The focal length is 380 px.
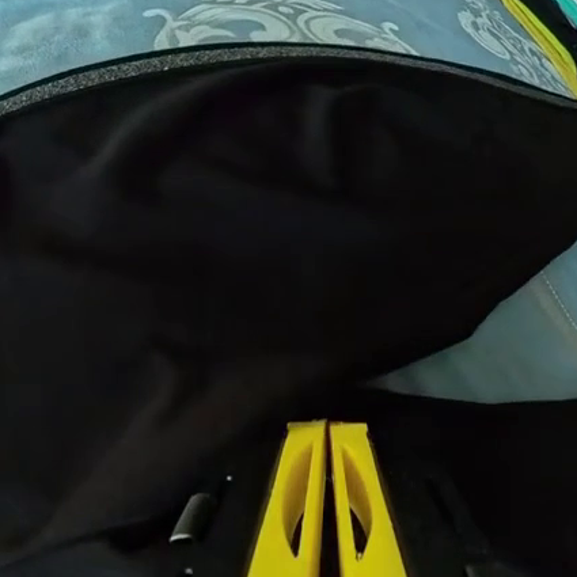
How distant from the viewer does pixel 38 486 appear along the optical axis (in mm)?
142

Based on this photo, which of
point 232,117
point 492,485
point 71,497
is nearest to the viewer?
point 71,497

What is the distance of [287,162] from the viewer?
25.0cm

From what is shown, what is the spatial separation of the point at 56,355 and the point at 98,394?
0.031m

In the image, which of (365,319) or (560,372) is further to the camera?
(560,372)

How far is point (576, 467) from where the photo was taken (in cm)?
21.9

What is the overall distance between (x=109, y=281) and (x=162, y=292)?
0.029 meters

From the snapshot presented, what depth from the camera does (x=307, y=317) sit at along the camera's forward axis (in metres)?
0.202

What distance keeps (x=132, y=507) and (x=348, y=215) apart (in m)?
0.201

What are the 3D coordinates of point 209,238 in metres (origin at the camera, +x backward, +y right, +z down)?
(-0.214, -0.042, -0.029)

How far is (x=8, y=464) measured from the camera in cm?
14.3

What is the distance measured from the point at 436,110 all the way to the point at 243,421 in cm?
31.2

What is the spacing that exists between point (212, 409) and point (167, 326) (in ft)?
0.164

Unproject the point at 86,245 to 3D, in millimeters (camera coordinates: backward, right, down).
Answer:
(-197, -106, -30)

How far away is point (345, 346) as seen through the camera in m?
0.199

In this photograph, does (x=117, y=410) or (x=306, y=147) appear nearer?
(x=117, y=410)

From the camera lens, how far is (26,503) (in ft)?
0.452

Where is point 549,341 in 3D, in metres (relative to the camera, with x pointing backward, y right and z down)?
(-0.271, 0.212, 0.028)

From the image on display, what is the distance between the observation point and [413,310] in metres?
0.224

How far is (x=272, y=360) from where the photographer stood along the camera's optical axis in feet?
0.611

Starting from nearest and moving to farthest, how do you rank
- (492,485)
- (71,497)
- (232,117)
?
(71,497) → (492,485) → (232,117)

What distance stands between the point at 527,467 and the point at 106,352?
26.7 cm

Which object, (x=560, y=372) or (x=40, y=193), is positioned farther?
(x=560, y=372)
